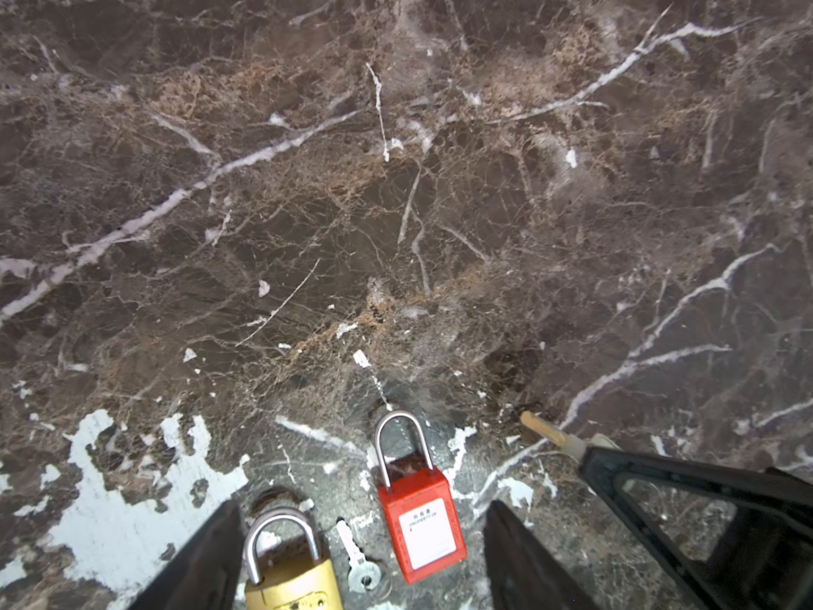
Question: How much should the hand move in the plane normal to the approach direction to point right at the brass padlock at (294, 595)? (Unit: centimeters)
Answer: You'd move 3.3 cm left and 12.0 cm down.

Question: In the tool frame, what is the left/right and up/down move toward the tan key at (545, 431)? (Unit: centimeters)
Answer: In the end effector's frame, pointing the fingers straight at the tan key at (545, 431) calls for a shift of 11.5 cm right and 6.8 cm down.

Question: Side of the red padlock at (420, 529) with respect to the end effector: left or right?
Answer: The red padlock at (420, 529)? right.

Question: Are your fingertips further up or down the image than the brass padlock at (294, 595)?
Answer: In the image, the fingertips appear further up.

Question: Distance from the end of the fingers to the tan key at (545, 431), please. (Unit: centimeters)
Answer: It's 16.9 cm.

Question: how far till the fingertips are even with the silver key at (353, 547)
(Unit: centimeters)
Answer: Estimated 7.0 cm.

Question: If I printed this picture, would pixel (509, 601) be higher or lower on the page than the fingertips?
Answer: Pixel (509, 601) is lower in the picture.

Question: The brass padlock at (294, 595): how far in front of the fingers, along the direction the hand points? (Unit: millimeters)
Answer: About 46 mm, forward only.

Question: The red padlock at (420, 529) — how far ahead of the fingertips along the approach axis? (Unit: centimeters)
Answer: Close to 6.6 cm.

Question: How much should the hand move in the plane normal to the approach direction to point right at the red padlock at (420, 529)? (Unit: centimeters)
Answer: The gripper should go 3.6 cm right and 10.0 cm down.

